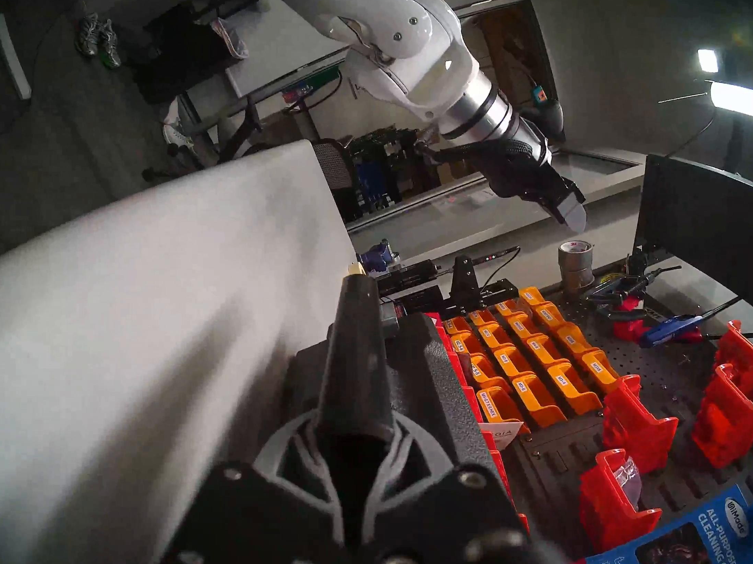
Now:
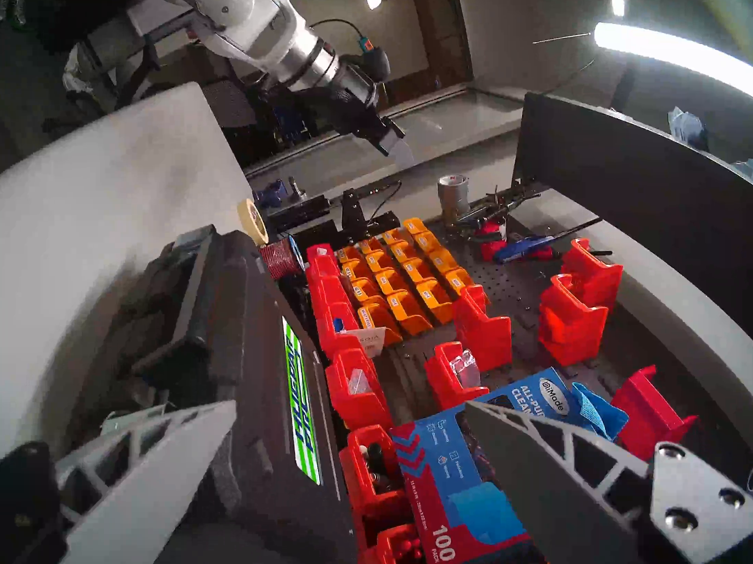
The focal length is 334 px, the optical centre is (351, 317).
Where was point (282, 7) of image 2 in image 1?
[454, 42]
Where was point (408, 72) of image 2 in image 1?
hidden
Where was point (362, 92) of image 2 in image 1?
[535, 148]
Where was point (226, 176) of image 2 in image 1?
[338, 237]
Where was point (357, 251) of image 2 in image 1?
[466, 322]
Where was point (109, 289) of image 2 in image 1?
[251, 397]
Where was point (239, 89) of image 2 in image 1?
[337, 151]
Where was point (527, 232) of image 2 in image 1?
[661, 307]
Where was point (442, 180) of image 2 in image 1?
[563, 246]
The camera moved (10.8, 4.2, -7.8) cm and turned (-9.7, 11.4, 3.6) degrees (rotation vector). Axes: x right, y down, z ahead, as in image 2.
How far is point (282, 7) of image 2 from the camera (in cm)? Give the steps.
Match in image 1: (454, 42)
Lens distortion: too large to triangulate
Depth by eye: about 33.1 cm
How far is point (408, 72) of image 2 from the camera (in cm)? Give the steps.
Match in image 1: hidden, so can't triangulate
Depth by eye: about 342.0 cm
